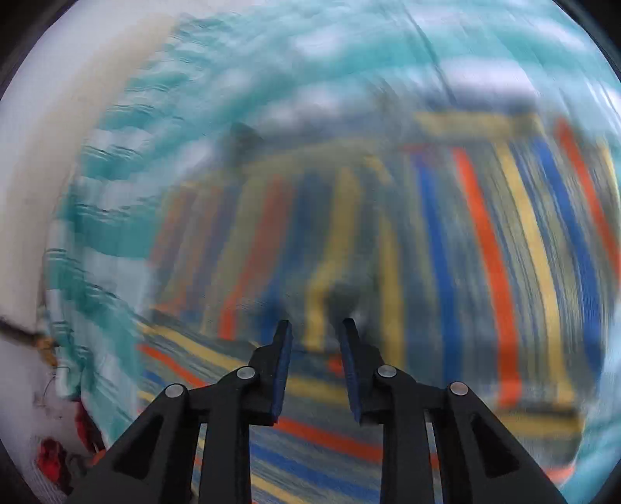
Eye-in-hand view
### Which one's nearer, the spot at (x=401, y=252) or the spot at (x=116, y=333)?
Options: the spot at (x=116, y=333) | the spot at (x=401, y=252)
the spot at (x=401, y=252)

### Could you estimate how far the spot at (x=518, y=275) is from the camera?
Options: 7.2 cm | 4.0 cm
7.2 cm

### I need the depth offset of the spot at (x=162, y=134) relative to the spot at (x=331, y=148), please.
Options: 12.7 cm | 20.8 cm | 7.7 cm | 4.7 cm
20.8 cm

